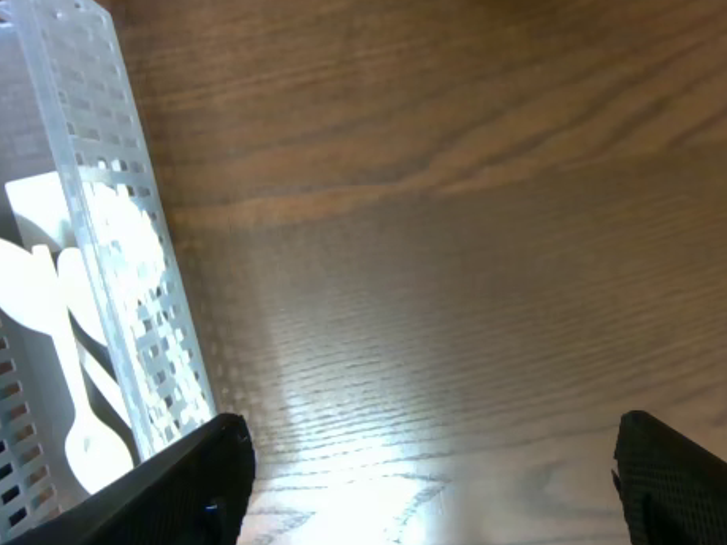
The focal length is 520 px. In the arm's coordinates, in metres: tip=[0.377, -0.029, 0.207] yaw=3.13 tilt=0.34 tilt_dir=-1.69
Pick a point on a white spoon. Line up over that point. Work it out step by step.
White spoon: pixel (15, 273)
Spot straight below the gripper: (412, 291)
Gap right in the image ≈ -0.223 m
Gap up in the image ≈ 0.012 m
Image right, in the arm's axes = (cos(yaw), sin(yaw)) = (cos(3.13), sin(3.13)) = (-1.000, 0.012)
Image up, in the arm's axes = (-sin(yaw), cos(yaw)) = (-0.012, -1.000)
Move = gap right × image right + gap up × image up = -0.223 × (-1.000, 0.012) + 0.012 × (-0.012, -1.000) = (0.223, -0.015) m
New position = tip + move = (0.377, -0.029) + (0.223, -0.015) = (0.600, -0.044) m
Length of the move = √(0.223² + (-0.015)²) = 0.224 m
Already lined up (within 0.02 m)? 0.224 ≥ 0.02, so no
